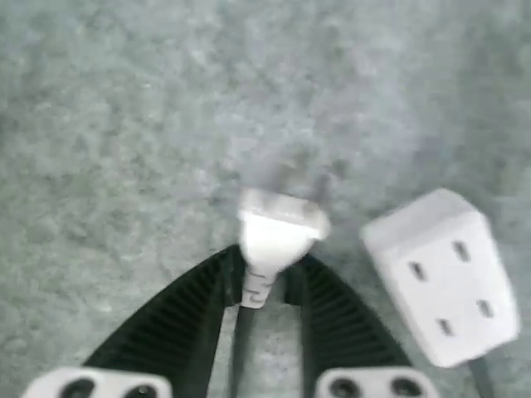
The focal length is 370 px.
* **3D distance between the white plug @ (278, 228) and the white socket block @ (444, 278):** 4.6cm
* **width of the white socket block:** 3.1cm
